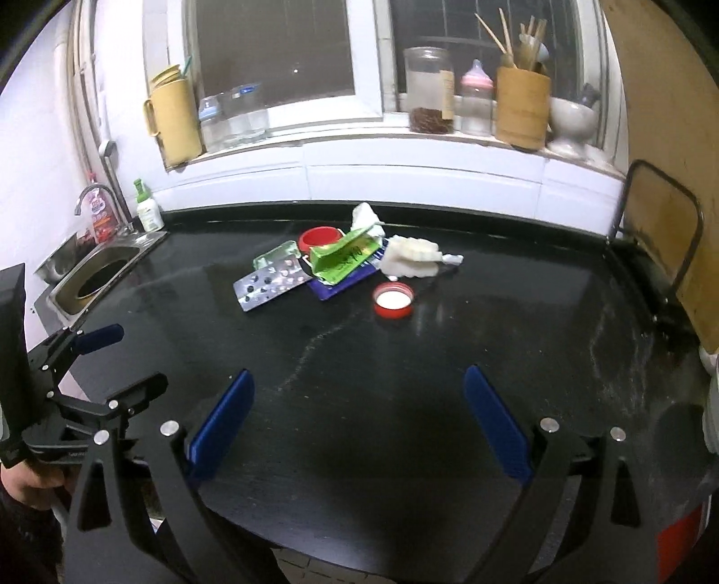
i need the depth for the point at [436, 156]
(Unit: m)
0.420 m
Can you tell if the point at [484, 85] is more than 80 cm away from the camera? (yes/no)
no
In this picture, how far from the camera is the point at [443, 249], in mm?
438 mm
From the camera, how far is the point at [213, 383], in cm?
27.2 cm
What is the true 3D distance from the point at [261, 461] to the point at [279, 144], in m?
0.529 m
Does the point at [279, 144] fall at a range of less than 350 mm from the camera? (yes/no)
no
